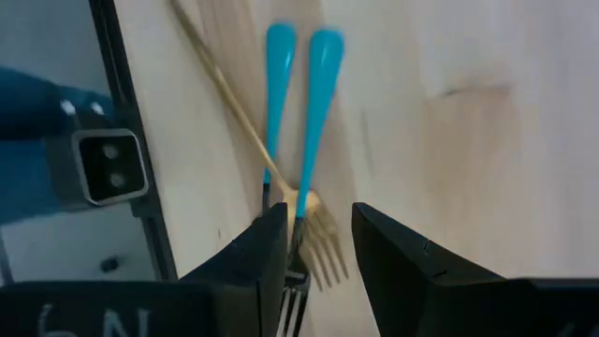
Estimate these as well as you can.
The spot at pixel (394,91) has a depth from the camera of 6.8 in.
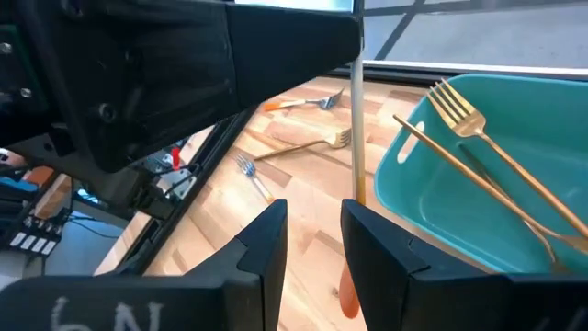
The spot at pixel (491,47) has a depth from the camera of 52.0 in.
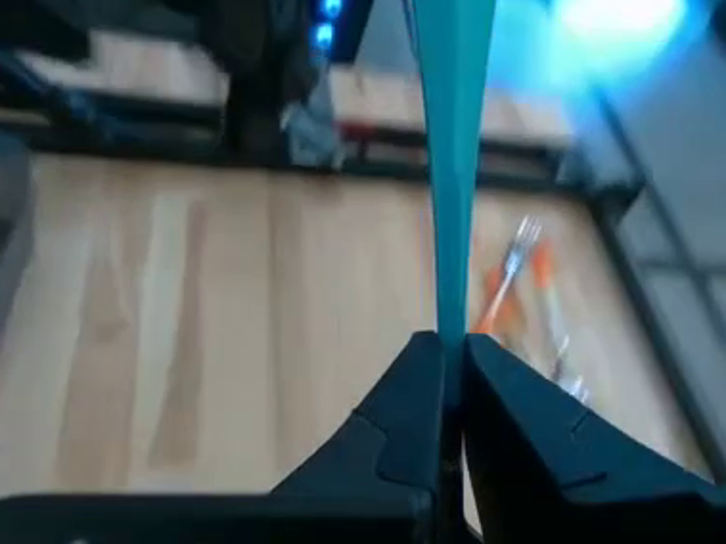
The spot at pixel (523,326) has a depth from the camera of 21.9 in.
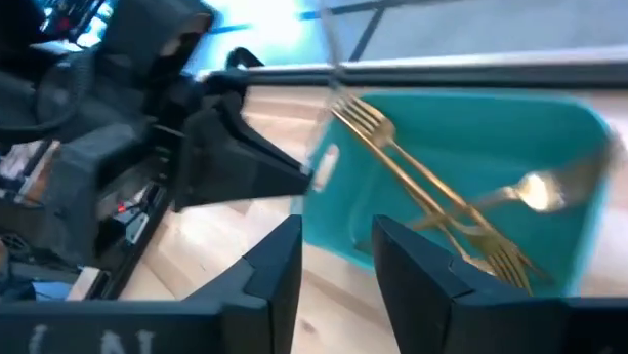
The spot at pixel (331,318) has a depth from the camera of 12.4 in.
